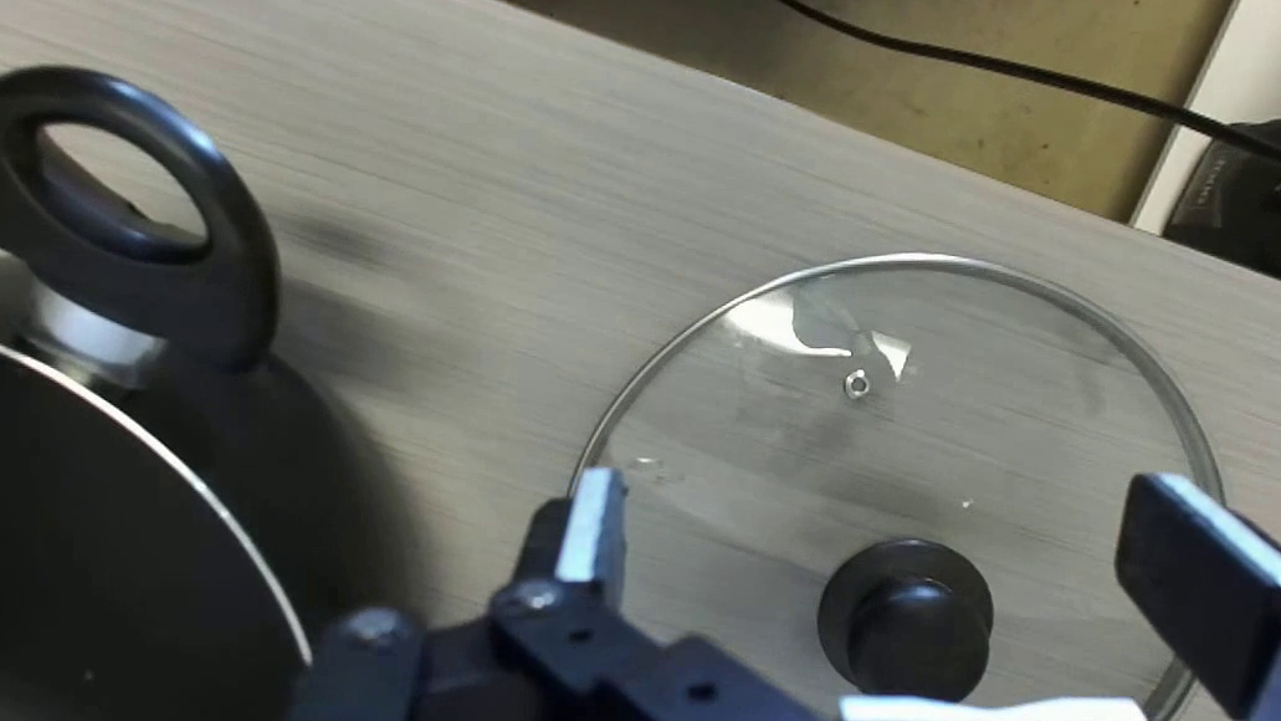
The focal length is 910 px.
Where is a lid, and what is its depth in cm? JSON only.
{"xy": [758, 436], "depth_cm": 33.5}
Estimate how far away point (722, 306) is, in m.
0.322
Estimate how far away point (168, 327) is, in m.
0.249
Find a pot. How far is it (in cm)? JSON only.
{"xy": [88, 510], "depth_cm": 33.7}
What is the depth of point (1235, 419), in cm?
32.8
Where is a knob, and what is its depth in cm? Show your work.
Location: (913, 629)
Endpoints: (818, 610), (991, 626)
Apparent size = sqrt((991 - 818)**2 + (626 - 610)**2) = 174 px
Physical size ~ 6.3 cm
Depth = focal length * physical size / apparent size = 910 * 6.3 / 174 = 32.9 cm
